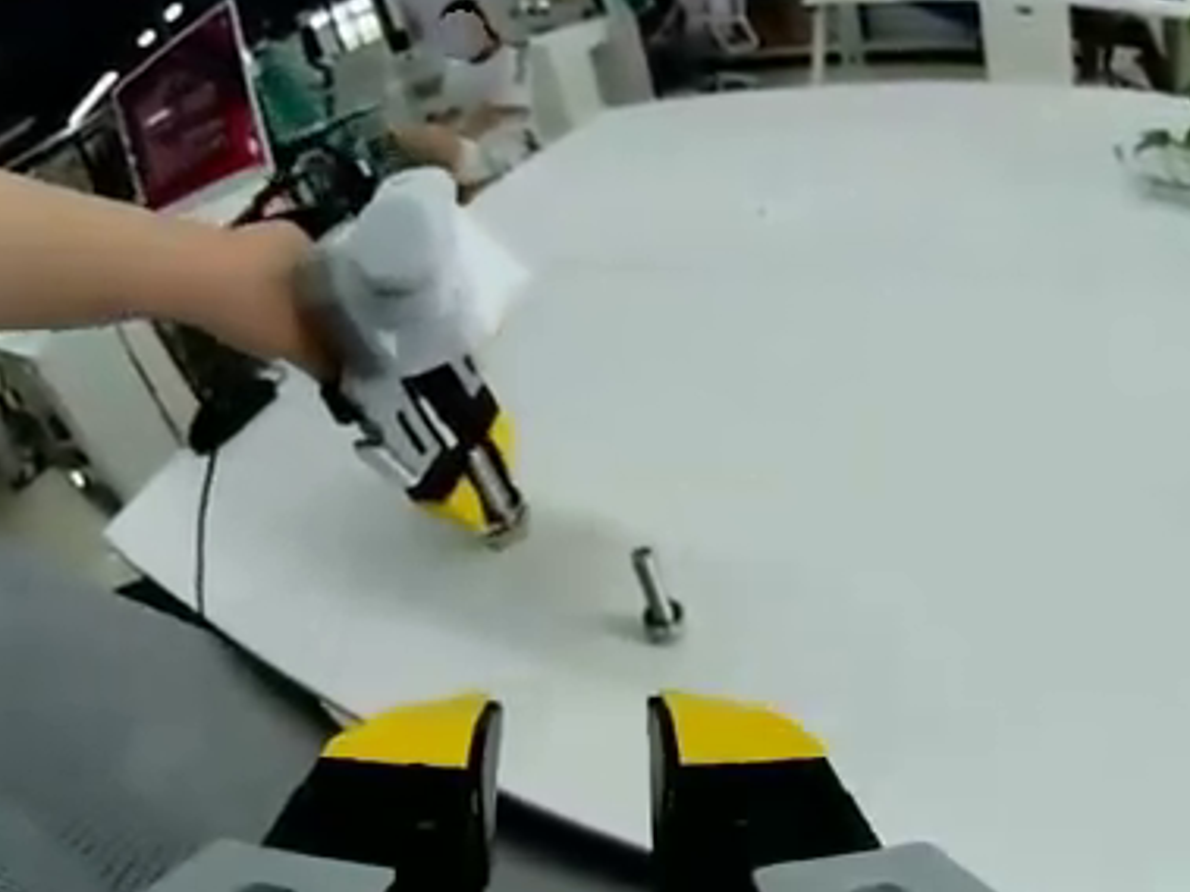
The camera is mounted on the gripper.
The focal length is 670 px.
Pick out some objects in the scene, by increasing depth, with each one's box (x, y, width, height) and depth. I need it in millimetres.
1. metal bolt: [631, 547, 53, 97], 297 mm
2. red display board: [113, 0, 160, 210], 775 mm
3. white desk: [524, 16, 85, 128], 3503 mm

